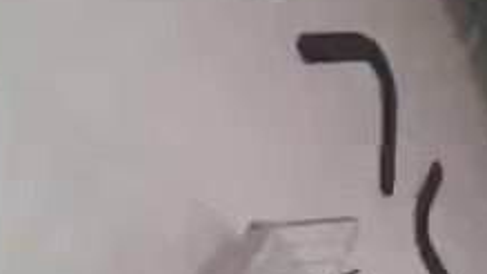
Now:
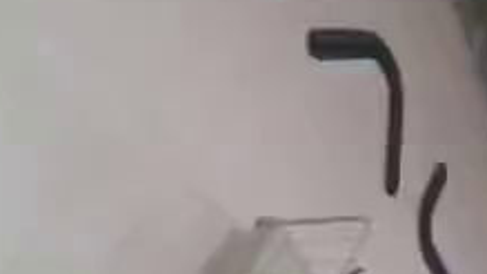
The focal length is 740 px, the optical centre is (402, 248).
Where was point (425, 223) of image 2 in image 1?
[423, 223]
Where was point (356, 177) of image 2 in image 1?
[351, 178]
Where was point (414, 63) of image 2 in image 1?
[407, 64]
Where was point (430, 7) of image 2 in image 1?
[422, 8]
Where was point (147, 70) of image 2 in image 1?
[139, 77]
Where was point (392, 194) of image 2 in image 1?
[387, 194]
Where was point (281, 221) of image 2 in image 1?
[274, 224]
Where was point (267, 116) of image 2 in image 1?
[261, 120]
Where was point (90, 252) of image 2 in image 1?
[85, 259]
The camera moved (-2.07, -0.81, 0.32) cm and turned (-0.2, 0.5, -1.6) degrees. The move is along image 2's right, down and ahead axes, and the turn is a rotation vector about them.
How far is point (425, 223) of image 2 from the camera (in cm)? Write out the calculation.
In image 1: (423, 223)
Lens distortion: small
Corrected for the turn = (423, 223) rotated by (0.2, -0.5, 1.6) degrees = (417, 221)
Disparity in x = 417 - 425 = -8 px, too small to triangulate
Estimated depth ≈ 219.3 cm
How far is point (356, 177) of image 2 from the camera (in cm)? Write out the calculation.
In image 1: (351, 178)
Lens distortion: small
Corrected for the turn = (351, 178) rotated by (0.2, -0.5, 1.6) degrees = (347, 174)
Disparity in x = 347 - 356 = -9 px, too small to triangulate
Estimated depth ≈ 192.2 cm
